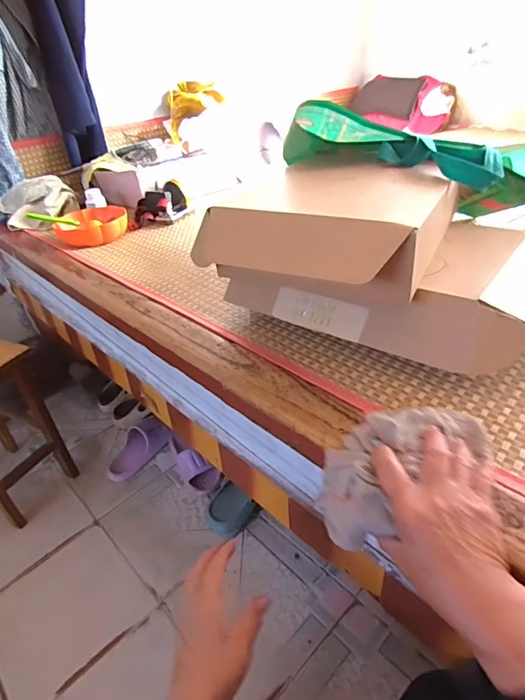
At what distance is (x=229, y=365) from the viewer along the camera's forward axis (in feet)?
1.862

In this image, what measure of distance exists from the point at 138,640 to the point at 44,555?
1.125 ft

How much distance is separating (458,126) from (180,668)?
82.04 inches

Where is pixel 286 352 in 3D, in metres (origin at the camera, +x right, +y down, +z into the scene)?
(0.033, 0.004, 0.587)

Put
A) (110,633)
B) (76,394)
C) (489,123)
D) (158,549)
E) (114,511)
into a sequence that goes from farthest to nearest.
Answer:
1. (489,123)
2. (76,394)
3. (114,511)
4. (158,549)
5. (110,633)

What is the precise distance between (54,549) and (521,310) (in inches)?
42.86

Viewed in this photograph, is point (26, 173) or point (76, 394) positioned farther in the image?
point (76, 394)

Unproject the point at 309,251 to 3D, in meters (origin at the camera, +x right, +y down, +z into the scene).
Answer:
(0.052, -0.109, 0.469)

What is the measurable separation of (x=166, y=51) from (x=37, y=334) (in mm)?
1476

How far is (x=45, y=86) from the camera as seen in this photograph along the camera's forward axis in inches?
46.68

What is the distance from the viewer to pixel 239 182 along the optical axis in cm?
136.3

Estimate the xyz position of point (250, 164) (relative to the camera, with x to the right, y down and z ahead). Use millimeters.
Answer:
(-41, -629, 1448)

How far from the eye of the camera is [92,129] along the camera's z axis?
49.57 inches

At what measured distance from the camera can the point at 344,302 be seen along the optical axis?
1.824 feet

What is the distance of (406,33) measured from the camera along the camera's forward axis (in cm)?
187.3

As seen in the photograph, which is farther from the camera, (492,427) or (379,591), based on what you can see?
(379,591)

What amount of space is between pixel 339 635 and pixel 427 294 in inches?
28.19

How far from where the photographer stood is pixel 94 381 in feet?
4.918

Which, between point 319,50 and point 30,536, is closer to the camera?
point 30,536

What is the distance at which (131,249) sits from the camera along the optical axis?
1.002 m

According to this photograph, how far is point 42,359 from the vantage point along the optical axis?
1.428m

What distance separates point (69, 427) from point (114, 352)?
2.340ft

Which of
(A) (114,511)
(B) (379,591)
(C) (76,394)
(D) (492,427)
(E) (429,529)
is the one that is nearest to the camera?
(E) (429,529)
